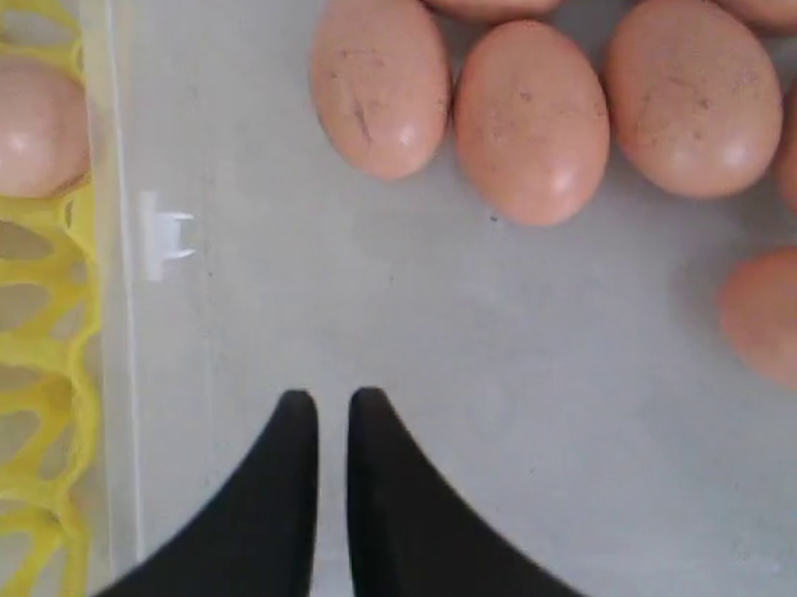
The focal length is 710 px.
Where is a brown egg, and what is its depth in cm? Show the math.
Position in the image: (530, 101)
Endpoints: (532, 22), (532, 224)
Span in pixels = 224 - 22 = 202 px
Physical span ≈ 5.6 cm
Depth = focal length · physical span / span in pixels = 710 · 5.6 / 202 = 19.7 cm
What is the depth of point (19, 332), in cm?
23.2
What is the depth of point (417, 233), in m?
0.246
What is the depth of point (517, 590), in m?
0.067
